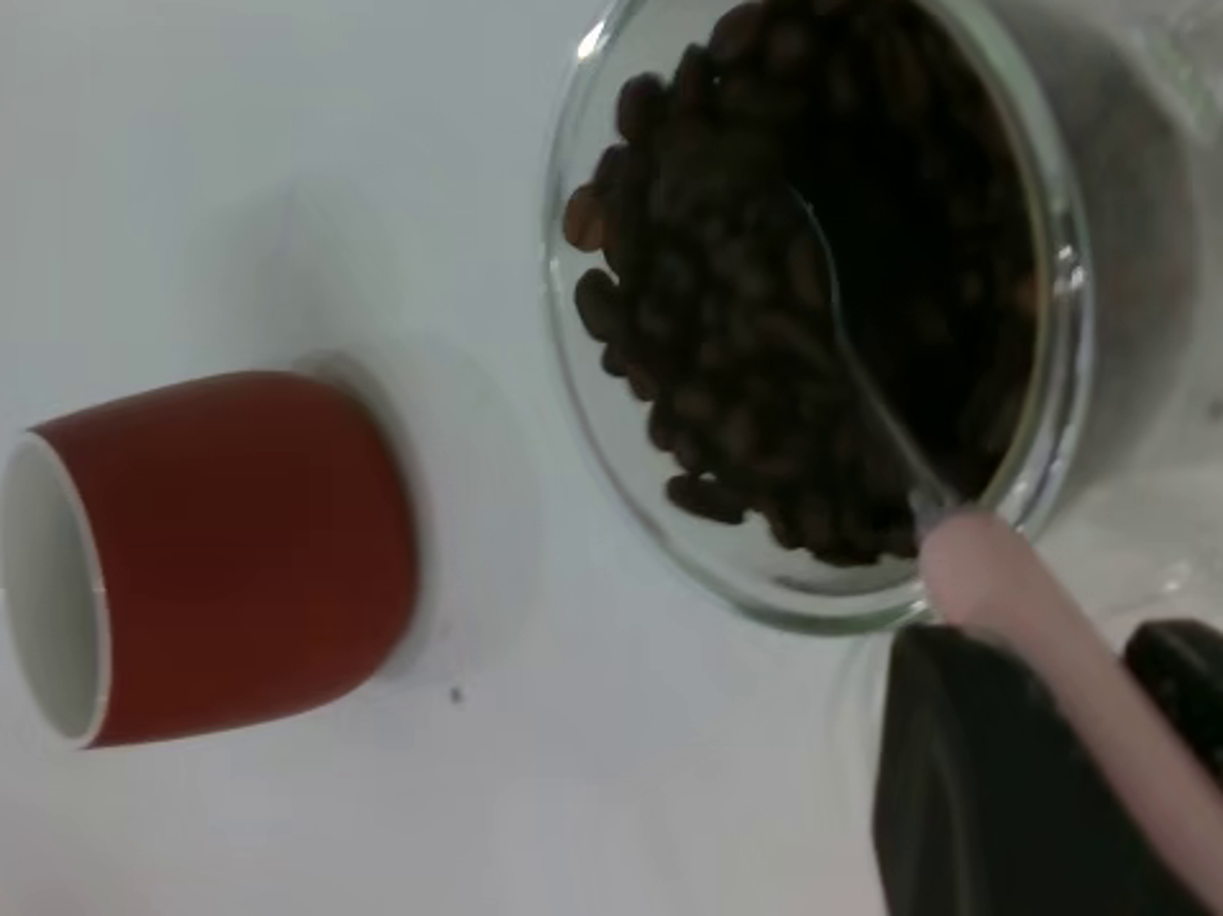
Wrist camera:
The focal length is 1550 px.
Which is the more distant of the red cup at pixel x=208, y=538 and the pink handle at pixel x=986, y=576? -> The red cup.
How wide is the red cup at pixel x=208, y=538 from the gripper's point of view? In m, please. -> 0.110 meters.
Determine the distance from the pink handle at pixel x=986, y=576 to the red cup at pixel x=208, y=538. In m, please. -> 0.262 meters.
